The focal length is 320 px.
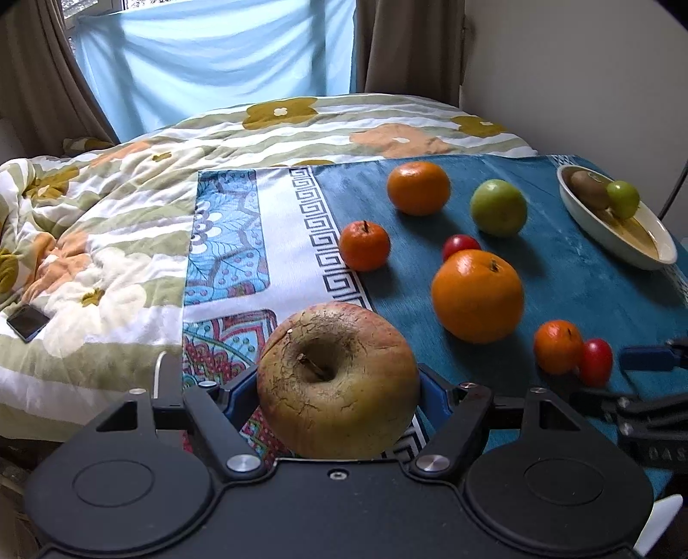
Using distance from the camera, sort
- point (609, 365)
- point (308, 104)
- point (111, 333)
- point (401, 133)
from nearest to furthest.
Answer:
point (609, 365)
point (111, 333)
point (401, 133)
point (308, 104)

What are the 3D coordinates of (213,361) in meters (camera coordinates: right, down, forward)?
(-0.078, 0.039, 0.186)

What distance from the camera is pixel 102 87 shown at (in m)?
0.923

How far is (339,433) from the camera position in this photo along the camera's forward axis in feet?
0.351

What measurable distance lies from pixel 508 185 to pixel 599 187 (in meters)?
0.196

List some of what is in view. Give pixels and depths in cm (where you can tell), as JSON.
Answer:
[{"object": "wall", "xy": [581, 65]}, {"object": "dark phone", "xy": [28, 321]}, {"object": "floral quilt", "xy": [108, 224], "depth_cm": 63.1}, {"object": "wrinkled brown apple", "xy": [338, 385], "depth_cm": 11.3}]

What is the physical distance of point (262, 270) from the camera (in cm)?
23.6

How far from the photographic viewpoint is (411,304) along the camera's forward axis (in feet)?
0.714

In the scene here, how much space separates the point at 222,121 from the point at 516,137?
1.026m

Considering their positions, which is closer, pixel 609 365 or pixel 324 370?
pixel 324 370

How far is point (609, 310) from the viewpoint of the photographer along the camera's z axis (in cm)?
20.9

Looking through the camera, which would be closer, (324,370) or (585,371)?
(324,370)

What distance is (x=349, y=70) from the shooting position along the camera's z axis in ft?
4.312

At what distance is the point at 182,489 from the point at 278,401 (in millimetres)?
66

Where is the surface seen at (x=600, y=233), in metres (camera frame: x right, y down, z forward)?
(0.277, -0.069, 0.251)

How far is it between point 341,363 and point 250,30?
1572 millimetres

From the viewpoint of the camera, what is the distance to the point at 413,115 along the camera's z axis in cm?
99.0

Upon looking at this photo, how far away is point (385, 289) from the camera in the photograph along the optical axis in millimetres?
227
